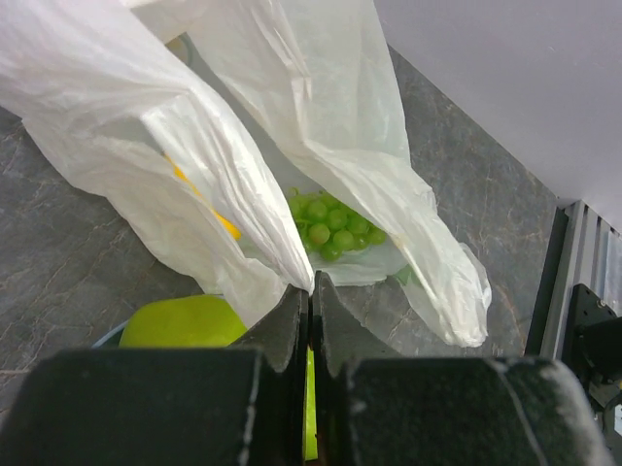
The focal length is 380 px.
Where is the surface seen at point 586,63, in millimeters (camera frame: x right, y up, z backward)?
(384, 243, -535)

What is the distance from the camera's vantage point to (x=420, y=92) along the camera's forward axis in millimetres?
587

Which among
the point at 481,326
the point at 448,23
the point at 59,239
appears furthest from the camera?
the point at 448,23

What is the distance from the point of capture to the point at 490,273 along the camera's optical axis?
1.470 feet

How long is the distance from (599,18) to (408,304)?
47.6 cm

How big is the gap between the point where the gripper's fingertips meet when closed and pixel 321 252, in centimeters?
19.1

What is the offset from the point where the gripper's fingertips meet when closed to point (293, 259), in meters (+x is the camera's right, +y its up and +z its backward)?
(-0.006, 0.011, 0.029)

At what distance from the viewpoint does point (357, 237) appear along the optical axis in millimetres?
337

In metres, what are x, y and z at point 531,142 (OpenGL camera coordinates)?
(0.358, 0.154, -0.629)

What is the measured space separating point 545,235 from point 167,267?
1.689 ft

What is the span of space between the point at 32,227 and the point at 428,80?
1.904ft

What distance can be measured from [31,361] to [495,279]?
1.451 feet

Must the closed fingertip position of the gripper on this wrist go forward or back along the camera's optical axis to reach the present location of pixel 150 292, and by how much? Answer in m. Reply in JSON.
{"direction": "forward", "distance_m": 0.124}

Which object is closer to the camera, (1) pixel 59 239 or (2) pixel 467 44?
(1) pixel 59 239

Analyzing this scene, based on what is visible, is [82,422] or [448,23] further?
[448,23]

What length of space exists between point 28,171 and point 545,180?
716 mm

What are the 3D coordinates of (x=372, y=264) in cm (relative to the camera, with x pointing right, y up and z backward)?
(5.3, -2.8, -35.8)

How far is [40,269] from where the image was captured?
250mm

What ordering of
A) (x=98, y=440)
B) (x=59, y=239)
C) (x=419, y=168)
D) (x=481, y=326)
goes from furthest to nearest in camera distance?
1. (x=419, y=168)
2. (x=59, y=239)
3. (x=481, y=326)
4. (x=98, y=440)

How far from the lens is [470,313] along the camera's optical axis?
0.735 feet

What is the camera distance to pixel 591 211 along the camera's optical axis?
0.644 metres

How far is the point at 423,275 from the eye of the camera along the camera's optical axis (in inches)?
8.79

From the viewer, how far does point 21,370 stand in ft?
0.725

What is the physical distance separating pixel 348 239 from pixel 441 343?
141 millimetres

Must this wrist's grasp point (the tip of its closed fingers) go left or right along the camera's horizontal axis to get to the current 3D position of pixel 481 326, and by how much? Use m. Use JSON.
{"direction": "right", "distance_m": 0.101}

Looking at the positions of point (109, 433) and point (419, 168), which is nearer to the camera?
point (109, 433)

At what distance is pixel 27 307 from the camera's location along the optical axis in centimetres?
23.7
